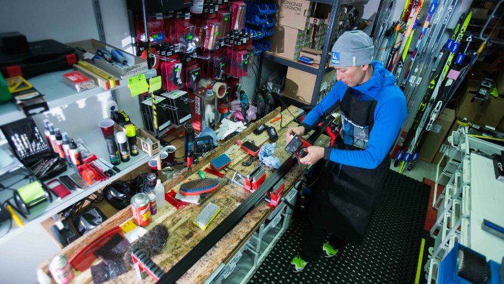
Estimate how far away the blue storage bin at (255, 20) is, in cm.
253.3
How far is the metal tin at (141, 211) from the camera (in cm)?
141.7
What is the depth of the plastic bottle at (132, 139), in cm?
150.0
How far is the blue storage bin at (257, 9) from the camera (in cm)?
249.2
